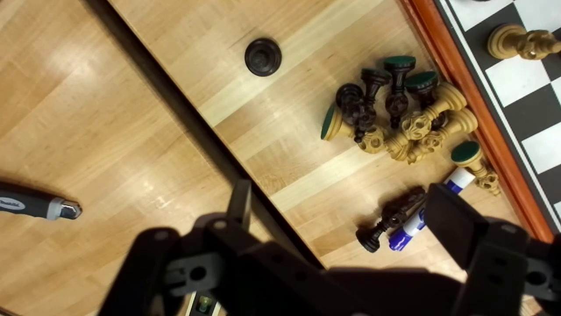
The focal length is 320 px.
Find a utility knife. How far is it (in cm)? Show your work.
Pixel: (40, 203)
Edge pixels: (37, 217), (42, 191)
Size in pixels = sqrt((42 - 37)**2 + (217 - 191)**2) = 26 px
Physical size ~ 3.3 cm
Distance from the camera = focal length * physical size / size in pixels = 320 * 3.3 / 26 = 40.6 cm
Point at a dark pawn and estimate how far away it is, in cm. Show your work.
Pixel: (263, 57)
Edge pixels: (262, 37), (262, 76)
Size in pixels = 76 - 37 = 39 px
Physical size ~ 3.6 cm
Distance from the camera = focal length * physical size / size in pixels = 320 * 3.6 / 39 = 29.5 cm
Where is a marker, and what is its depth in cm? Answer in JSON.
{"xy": [412, 226], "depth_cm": 35.4}
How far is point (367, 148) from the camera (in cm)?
31.3
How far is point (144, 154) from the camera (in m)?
0.387
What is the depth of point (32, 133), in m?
0.390
